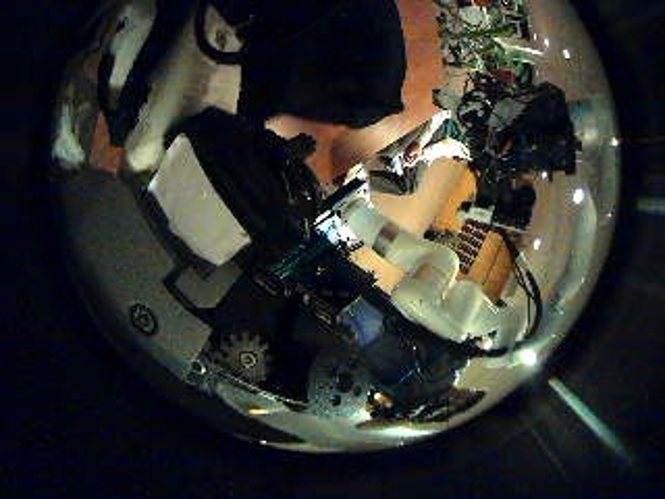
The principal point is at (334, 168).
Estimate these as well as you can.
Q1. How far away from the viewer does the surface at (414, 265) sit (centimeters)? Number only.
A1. 27.8

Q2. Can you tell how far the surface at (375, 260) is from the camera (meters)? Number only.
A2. 2.497

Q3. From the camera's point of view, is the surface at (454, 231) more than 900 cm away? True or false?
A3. false

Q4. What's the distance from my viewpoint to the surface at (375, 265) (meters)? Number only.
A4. 2.561

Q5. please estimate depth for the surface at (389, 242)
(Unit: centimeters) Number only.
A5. 33.2

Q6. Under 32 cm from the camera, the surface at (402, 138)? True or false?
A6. false

